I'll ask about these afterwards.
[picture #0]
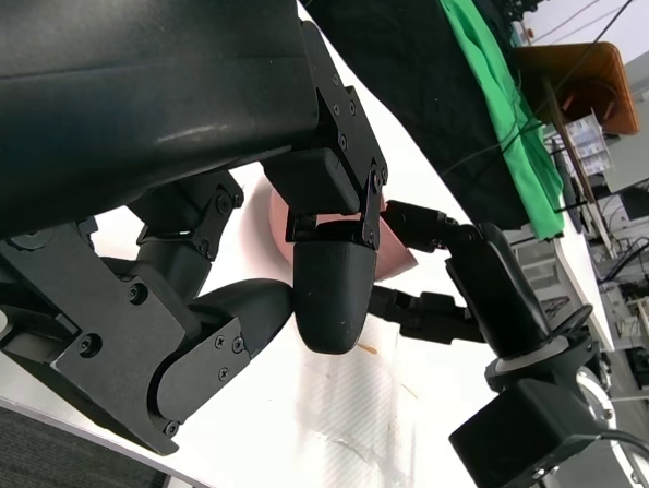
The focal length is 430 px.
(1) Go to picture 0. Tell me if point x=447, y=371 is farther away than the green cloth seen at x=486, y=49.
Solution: no
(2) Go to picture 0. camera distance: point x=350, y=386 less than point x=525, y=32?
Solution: yes
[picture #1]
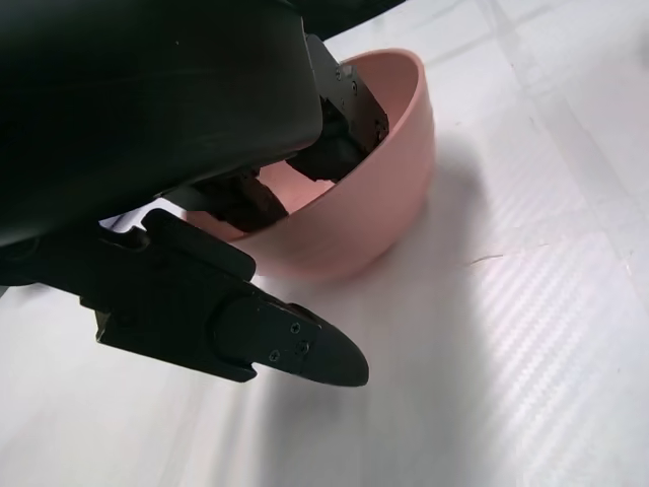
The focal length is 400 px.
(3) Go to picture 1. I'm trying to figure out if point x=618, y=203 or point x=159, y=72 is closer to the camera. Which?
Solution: point x=159, y=72
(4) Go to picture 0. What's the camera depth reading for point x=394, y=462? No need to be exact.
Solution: around 15 inches
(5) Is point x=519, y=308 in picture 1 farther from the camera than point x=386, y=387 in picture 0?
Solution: no
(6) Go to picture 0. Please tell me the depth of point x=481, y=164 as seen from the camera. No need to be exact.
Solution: around 38 inches
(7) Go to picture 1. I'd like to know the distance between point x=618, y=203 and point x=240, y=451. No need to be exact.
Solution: around 7 inches
